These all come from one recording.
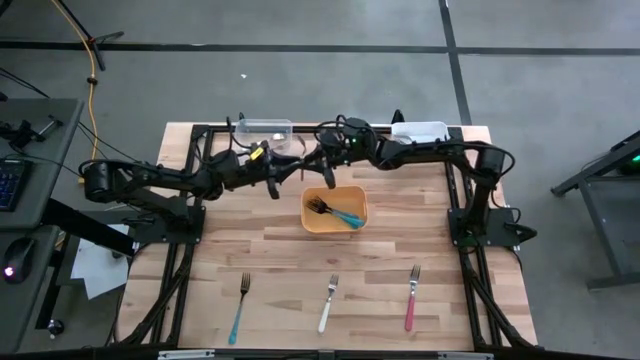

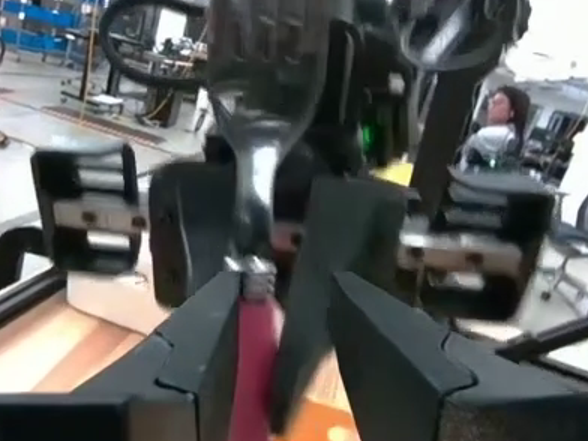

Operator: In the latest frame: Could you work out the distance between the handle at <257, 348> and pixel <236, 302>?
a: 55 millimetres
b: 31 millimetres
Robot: b
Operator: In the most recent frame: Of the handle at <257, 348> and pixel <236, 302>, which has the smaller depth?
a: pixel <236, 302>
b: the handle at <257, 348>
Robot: a
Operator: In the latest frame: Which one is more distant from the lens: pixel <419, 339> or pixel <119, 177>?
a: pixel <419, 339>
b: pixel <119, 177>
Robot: b
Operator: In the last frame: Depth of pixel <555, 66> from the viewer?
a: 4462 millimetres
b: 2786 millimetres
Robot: a
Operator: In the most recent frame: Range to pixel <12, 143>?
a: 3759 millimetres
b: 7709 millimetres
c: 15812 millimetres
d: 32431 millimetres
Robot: a
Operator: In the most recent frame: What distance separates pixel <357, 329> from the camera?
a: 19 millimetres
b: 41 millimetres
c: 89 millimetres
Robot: c
